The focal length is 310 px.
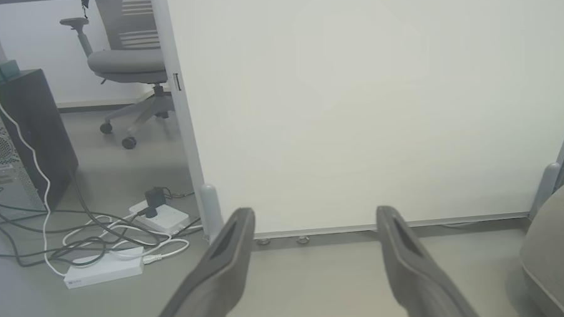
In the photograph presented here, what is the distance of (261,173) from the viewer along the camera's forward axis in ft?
2.55

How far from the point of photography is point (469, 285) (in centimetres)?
69.4

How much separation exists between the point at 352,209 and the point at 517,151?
476mm

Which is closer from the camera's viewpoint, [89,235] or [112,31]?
[89,235]

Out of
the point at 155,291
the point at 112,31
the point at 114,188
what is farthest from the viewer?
the point at 112,31

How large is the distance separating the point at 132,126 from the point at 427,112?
1.85m

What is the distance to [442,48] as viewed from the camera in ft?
2.15

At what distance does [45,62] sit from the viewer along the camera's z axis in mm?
2719

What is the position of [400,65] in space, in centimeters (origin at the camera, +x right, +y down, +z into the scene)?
(26.3, -20.7, 67.0)

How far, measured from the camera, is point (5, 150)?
110.3 centimetres

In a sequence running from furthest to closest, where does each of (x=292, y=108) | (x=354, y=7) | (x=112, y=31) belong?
(x=112, y=31) > (x=292, y=108) > (x=354, y=7)

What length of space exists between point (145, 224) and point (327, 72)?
31.57 inches

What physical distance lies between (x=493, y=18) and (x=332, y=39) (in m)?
0.35

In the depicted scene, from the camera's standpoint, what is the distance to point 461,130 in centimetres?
73.1

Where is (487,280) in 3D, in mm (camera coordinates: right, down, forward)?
(538, 317, 704)

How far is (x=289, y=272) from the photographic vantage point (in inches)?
31.99

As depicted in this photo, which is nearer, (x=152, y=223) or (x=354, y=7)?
(x=354, y=7)

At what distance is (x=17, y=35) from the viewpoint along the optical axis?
8.737ft

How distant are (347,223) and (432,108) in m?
0.38

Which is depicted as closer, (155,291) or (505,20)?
(505,20)

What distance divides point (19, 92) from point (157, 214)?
678mm

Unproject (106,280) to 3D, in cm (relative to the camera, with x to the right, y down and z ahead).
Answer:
(-48.0, 33.5, 85.6)

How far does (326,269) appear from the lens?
2.642 feet
